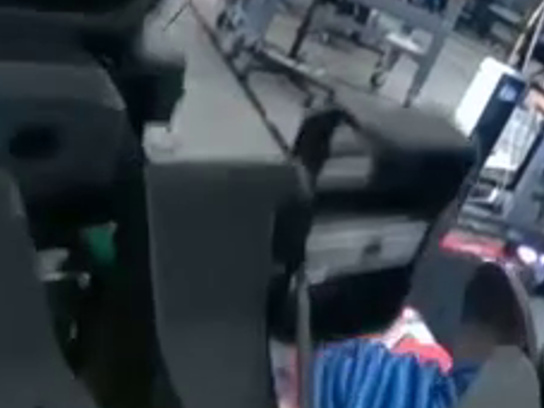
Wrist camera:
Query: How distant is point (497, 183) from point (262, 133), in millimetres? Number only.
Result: 1167
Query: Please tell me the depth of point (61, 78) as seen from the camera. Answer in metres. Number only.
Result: 0.124
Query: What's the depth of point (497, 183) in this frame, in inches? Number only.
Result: 147.0
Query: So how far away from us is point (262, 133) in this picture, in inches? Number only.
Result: 149.7
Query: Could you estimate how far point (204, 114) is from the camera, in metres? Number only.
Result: 3.741
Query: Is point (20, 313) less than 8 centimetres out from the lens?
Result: no
